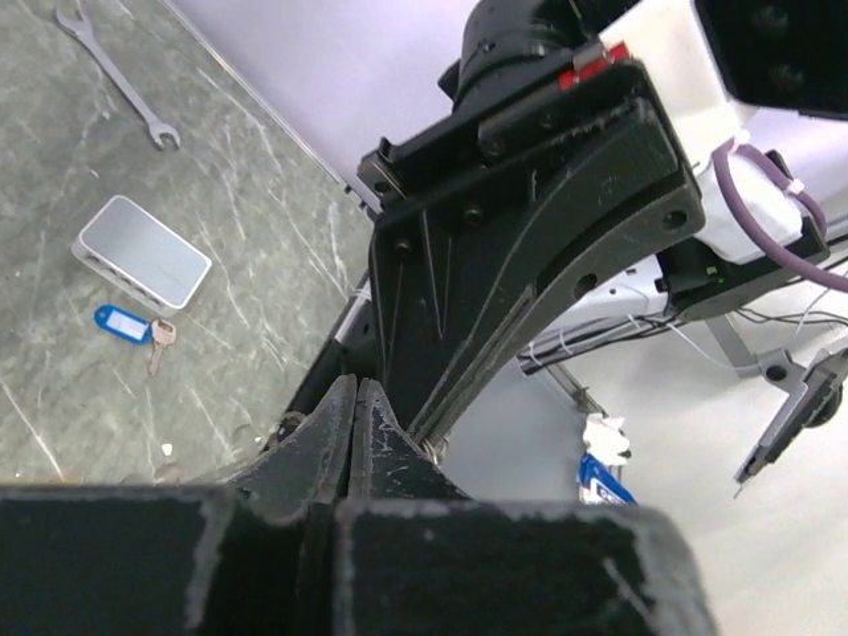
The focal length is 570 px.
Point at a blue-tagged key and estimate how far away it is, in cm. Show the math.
Position in the image: (122, 323)
Endpoints: (95, 311), (149, 336)
Size in the image = √((149 - 95)² + (336 - 311)²) = 60 px
True size ≈ 4.8 cm
Depth = focal length × true size / size in the image = 570 × 4.8 / 60 = 45.6 cm
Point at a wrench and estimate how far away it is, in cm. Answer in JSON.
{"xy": [82, 29], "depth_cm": 58.1}
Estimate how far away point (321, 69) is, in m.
0.73
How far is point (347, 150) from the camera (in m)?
0.79
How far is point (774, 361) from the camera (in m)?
0.77
